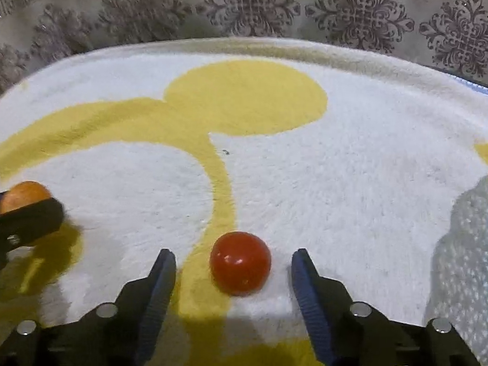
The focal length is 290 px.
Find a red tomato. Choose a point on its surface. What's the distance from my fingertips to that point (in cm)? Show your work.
Where the fingertips would meet: at (234, 263), depth ~ 12.9 cm
Red tomato: at (240, 262), depth ~ 11.5 cm
Forward = object depth - fingertip depth = 11.5 - 12.9 = -1.4 cm
Right of the fingertips ~ 0.2 cm
Down from the fingertips ~ -0.4 cm
Total distance = sqrt(forward**2 + right**2 + down**2) = sqrt((-1.4)**2 + 0.2**2 + (-0.4)**2) = 1.5 cm
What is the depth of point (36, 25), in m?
0.376
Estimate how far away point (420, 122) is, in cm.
18.6
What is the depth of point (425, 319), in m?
0.100
